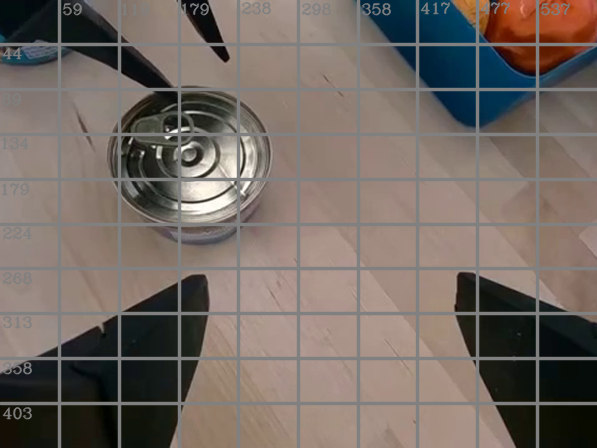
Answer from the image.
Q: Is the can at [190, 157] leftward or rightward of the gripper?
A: left
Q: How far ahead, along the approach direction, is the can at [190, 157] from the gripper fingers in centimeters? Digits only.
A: 12
